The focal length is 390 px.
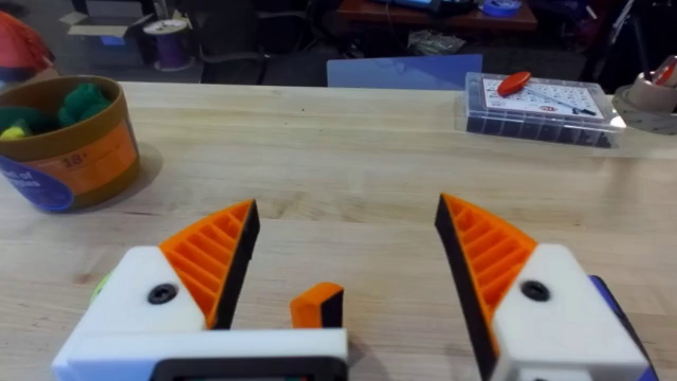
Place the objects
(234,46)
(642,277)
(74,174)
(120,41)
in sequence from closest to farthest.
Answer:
1. (642,277)
2. (74,174)
3. (234,46)
4. (120,41)

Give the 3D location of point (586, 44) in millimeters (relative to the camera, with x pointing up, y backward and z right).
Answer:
(1161, -3201, 2019)

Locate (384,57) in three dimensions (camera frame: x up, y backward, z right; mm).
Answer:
(501, -1521, 163)

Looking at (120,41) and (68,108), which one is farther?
(120,41)

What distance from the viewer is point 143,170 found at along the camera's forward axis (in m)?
0.47

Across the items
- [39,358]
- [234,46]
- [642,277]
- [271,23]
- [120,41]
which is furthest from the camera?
[120,41]

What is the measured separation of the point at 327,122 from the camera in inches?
22.01

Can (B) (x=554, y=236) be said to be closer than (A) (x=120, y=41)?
Yes

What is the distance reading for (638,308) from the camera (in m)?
0.32

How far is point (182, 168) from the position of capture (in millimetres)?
472

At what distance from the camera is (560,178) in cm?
46.0

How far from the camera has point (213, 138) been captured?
52.5 cm

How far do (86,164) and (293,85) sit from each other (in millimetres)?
1233

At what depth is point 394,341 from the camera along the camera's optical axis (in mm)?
302

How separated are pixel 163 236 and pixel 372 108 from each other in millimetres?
348

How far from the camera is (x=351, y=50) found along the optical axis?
86.91 inches

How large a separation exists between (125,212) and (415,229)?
1.003 ft

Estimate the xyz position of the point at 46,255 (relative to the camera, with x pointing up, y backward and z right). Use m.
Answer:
(-0.067, -0.365, -0.281)

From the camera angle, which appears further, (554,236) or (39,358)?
(554,236)

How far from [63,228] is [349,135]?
0.34 m

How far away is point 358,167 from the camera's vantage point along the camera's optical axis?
473mm

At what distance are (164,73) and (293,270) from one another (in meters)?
2.97

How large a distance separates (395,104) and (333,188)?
0.734 ft
